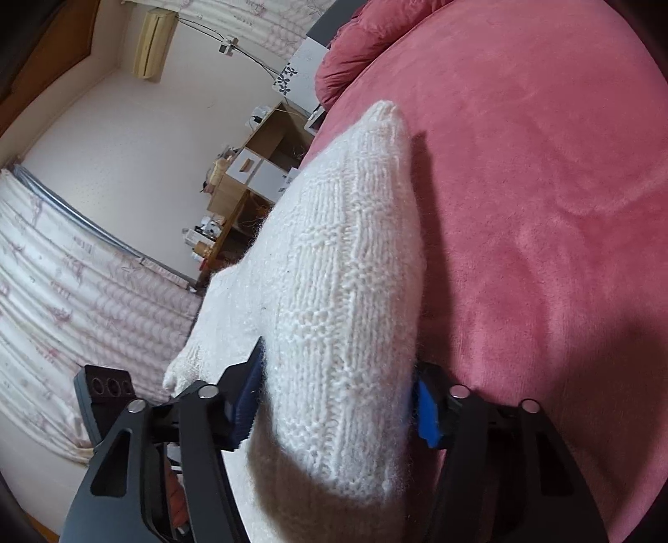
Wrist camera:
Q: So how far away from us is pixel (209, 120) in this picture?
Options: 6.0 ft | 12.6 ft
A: 6.0 ft
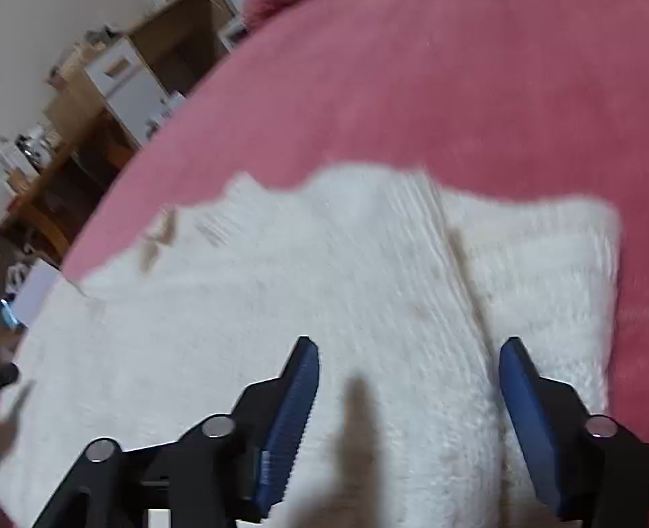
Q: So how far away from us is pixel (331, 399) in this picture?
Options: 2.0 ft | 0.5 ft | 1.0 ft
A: 0.5 ft
